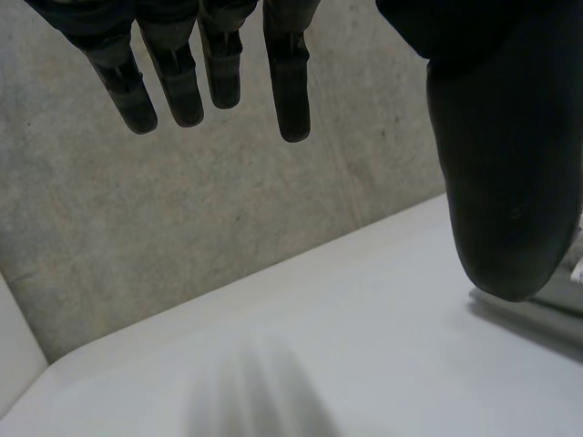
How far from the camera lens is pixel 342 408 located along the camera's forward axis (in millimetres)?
293

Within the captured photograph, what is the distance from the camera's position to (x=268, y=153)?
63.8 cm

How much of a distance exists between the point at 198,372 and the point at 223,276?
0.784 feet

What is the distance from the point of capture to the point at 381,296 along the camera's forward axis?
16.81 inches

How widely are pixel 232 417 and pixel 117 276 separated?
0.346m

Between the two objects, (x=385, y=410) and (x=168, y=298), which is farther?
(x=168, y=298)

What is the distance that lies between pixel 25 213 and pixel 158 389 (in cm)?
33.7

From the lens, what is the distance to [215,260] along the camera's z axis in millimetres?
617

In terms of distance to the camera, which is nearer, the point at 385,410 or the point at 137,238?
the point at 385,410

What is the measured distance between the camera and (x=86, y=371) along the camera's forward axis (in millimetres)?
470

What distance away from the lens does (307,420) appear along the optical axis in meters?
0.291

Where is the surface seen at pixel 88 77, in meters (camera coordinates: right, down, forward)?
(-0.306, -0.216, 0.532)

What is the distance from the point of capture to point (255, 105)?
24.52 inches

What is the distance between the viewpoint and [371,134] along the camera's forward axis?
70.8 cm

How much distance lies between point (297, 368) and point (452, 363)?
14.2cm

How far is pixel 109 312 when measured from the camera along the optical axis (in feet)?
1.850

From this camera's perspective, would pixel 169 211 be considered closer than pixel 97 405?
No

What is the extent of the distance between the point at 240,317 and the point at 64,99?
411mm

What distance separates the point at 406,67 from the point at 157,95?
0.489m

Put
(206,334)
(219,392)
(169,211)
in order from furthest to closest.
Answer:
(169,211) > (206,334) > (219,392)

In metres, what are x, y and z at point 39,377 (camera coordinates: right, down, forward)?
(-0.361, 0.223, 0.507)

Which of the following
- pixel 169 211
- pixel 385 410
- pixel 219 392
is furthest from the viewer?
pixel 169 211

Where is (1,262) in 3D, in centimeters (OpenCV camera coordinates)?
(-41.9, 5.9, 51.0)
